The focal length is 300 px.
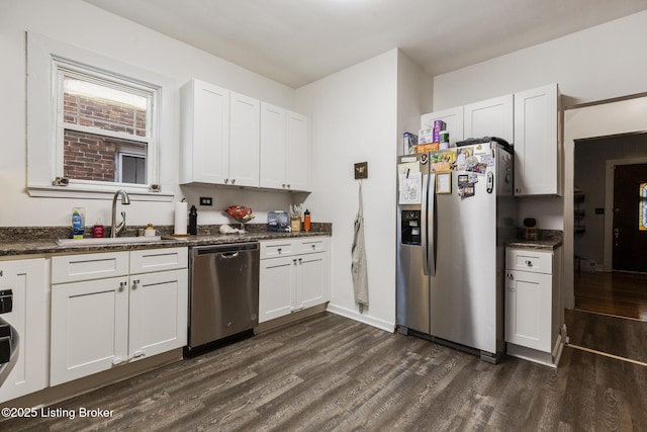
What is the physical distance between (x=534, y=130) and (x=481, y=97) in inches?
34.6

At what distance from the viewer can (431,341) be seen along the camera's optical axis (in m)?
2.76

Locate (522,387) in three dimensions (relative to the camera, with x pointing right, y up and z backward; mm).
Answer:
(1321, -1143, -2025)

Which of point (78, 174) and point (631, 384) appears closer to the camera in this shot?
point (631, 384)

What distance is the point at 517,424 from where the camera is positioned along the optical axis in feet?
5.49

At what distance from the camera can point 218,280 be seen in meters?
2.51

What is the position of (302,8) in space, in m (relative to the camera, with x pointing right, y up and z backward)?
(-0.17, 1.67, -2.45)

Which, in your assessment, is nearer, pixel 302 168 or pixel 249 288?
pixel 249 288

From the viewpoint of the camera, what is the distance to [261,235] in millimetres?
2928

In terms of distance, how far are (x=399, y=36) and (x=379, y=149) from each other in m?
1.03

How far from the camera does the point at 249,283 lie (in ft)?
8.97

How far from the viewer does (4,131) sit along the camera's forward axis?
82.8 inches

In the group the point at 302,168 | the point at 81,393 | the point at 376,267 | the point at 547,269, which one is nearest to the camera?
the point at 81,393

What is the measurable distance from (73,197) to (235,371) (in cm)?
181

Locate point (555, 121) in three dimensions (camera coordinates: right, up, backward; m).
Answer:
(1.90, 0.77, -2.50)

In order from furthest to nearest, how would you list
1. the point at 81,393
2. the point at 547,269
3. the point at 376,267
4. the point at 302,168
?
the point at 302,168 → the point at 376,267 → the point at 547,269 → the point at 81,393

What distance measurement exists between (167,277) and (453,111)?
303 centimetres

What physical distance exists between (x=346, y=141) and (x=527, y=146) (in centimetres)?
173

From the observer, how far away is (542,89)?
8.43 ft

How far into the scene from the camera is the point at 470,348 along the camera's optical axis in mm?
2533

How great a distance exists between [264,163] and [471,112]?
217 centimetres

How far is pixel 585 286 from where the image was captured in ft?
15.6

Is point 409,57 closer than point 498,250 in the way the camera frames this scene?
No
